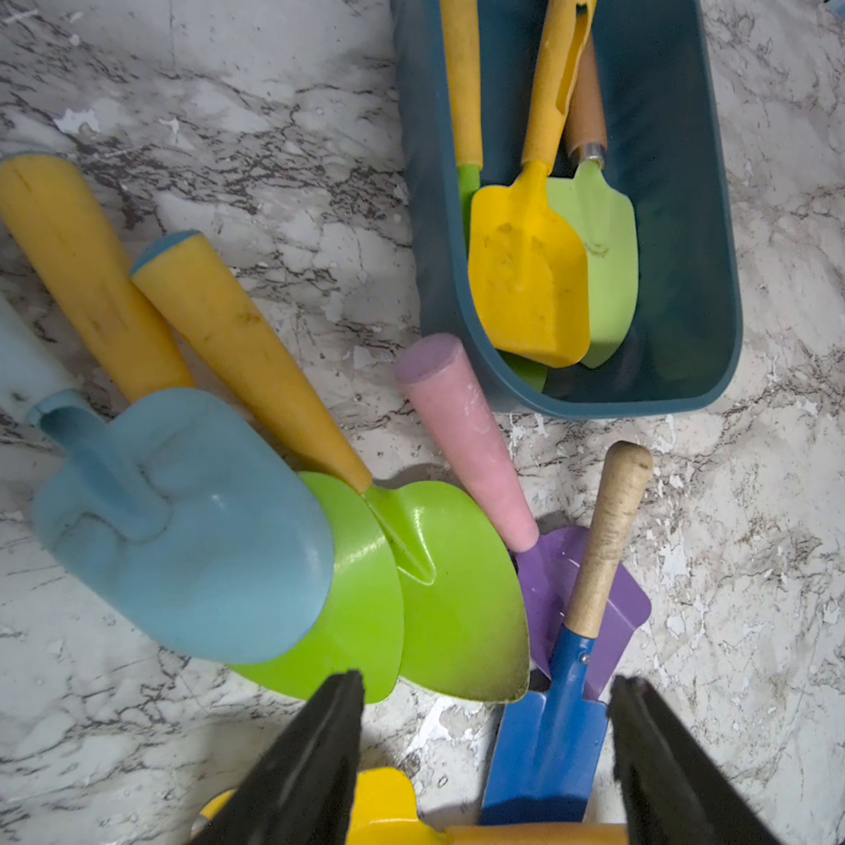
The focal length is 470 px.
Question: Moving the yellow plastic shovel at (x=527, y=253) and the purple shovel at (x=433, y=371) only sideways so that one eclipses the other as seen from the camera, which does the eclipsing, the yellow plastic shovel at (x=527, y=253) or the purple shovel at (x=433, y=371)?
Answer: the purple shovel

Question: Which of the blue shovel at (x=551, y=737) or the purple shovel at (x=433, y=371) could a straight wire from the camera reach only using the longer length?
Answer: the blue shovel

